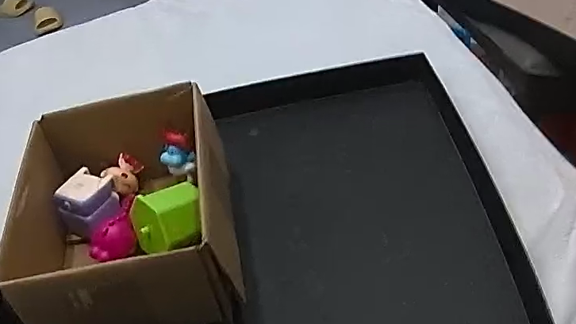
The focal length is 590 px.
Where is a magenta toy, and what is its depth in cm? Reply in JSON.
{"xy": [112, 241], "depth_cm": 48.3}
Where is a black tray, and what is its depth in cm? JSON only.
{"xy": [377, 233], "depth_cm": 46.8}
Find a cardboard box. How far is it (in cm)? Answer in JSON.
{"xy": [72, 302], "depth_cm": 39.1}
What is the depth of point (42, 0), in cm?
247.6
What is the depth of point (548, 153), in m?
0.473
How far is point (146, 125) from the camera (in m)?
0.532
